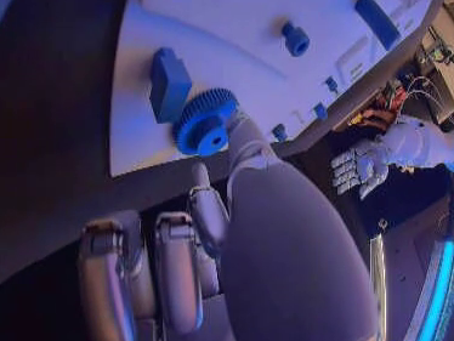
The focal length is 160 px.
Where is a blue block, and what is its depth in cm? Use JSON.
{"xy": [166, 81], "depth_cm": 5.7}
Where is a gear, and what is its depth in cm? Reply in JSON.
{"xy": [206, 123], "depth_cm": 11.6}
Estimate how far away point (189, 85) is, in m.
0.063
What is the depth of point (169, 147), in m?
0.136
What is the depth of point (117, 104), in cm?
6.8
